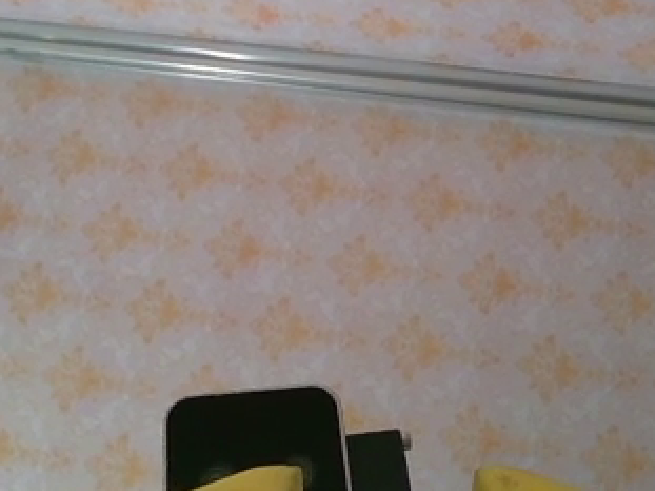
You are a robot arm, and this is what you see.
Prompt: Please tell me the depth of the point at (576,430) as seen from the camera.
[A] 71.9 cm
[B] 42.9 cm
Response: [A] 71.9 cm

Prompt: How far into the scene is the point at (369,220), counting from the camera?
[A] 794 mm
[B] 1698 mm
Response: [A] 794 mm

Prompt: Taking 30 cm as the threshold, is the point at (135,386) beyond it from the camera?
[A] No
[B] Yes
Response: [B] Yes

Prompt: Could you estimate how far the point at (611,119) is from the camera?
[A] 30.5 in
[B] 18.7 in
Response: [A] 30.5 in

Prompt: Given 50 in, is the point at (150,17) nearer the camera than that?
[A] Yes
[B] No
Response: [A] Yes

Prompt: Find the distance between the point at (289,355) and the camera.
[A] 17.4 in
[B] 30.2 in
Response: [B] 30.2 in

